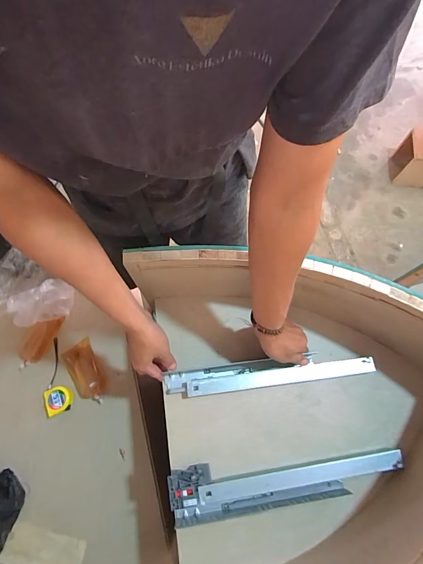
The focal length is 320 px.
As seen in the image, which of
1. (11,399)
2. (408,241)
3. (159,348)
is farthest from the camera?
(408,241)

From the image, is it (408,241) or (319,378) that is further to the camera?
(408,241)

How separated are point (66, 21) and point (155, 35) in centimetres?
5.4

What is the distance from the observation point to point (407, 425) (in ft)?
1.979

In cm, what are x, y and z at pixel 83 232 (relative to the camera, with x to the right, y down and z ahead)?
(-16.7, -6.5, 41.1)

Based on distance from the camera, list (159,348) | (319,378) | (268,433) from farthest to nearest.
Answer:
(319,378) > (268,433) > (159,348)

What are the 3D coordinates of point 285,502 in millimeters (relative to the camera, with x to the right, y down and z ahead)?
(127, 376, 541)

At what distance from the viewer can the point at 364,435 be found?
590 mm

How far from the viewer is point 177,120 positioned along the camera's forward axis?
307mm

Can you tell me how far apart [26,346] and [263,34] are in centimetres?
95.0

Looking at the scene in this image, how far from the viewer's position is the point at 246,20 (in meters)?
0.200

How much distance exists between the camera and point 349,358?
25.22 inches

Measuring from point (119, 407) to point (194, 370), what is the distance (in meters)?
0.359

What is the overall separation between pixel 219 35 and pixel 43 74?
0.117m

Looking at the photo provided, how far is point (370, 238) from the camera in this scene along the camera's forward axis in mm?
1633

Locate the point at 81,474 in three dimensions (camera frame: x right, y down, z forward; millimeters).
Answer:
(-338, 498, 821)

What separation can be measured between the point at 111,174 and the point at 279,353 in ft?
1.236

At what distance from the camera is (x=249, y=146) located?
19.57 inches

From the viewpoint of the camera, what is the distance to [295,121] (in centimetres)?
24.5

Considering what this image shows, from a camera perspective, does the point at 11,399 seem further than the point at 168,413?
Yes

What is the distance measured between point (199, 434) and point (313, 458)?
21.0cm

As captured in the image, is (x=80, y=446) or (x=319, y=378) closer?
(x=319, y=378)

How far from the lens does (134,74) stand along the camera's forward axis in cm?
24.4
